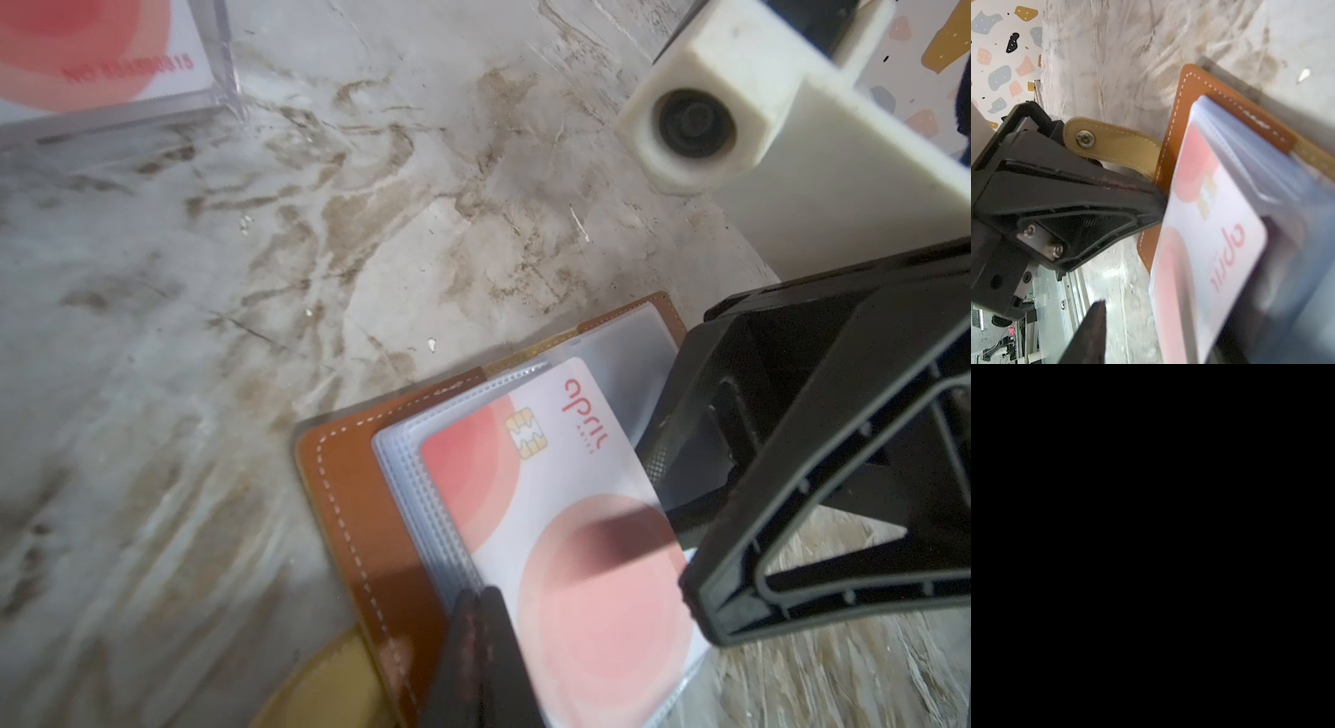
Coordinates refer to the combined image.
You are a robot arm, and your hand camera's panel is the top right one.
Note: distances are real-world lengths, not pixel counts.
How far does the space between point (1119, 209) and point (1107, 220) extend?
0.021 metres

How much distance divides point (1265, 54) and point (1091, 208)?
0.087 metres

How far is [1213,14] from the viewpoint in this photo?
0.103m

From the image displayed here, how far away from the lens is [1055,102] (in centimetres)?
40.7

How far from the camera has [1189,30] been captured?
116 mm

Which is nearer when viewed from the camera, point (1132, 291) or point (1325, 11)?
point (1325, 11)

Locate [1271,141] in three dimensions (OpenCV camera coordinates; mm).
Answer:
(33, -11, 79)

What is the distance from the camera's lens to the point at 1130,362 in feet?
0.663

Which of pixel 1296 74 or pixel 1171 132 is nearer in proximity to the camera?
pixel 1296 74

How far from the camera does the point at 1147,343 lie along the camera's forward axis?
17.7 cm

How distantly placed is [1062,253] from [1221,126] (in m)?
0.110

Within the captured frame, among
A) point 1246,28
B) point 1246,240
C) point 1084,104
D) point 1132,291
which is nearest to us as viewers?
point 1246,240

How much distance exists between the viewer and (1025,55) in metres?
0.574

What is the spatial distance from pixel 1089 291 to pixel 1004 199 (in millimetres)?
191

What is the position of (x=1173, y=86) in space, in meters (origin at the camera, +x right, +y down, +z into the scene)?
(0.009, -0.042, 0.131)

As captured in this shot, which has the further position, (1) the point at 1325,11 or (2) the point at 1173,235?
(2) the point at 1173,235

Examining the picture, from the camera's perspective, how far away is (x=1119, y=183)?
12.4cm

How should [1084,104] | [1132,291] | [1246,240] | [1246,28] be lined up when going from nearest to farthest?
[1246,240] < [1246,28] < [1132,291] < [1084,104]

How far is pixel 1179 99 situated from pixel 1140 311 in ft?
0.414

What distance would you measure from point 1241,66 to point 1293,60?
1.9cm

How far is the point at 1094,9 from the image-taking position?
225 mm

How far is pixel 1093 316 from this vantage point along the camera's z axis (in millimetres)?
87

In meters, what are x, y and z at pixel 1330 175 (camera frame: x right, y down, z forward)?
(0.041, -0.002, 0.067)
